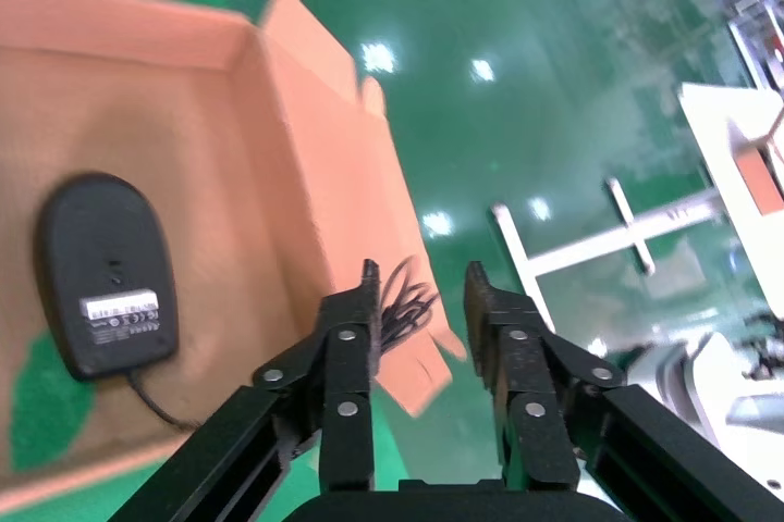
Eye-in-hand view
1. Okay, and how long is the mouse (millimeters)? Use a full sentence.
The longest visible dimension of the mouse is 118 mm.
2. Please report the distance between the lens and the mouse. Measure in millimeters. Use a full sentence.
The mouse has a depth from the camera of 261 mm.
